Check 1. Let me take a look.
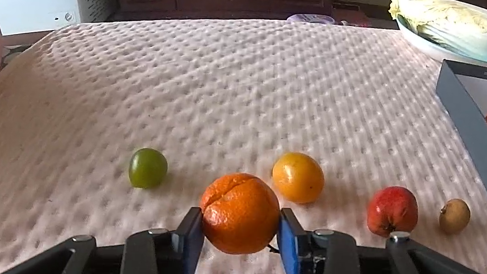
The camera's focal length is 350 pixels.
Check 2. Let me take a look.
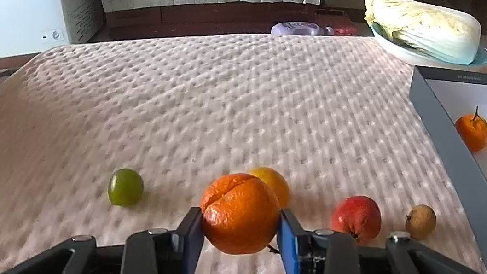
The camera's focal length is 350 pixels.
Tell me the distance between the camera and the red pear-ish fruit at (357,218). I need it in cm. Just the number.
20.8

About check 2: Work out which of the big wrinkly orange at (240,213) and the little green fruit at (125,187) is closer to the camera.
big wrinkly orange

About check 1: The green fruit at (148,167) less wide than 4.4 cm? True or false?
True

